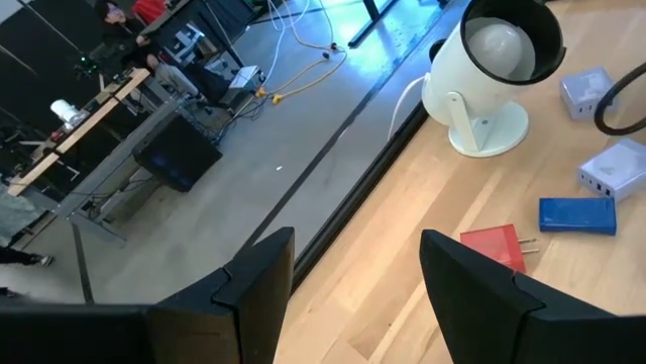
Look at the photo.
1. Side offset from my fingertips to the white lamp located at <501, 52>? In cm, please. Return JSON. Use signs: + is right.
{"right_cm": 17.7}
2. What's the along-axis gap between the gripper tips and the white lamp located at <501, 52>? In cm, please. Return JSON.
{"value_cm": 28.1}
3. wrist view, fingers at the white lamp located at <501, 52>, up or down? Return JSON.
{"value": "up"}
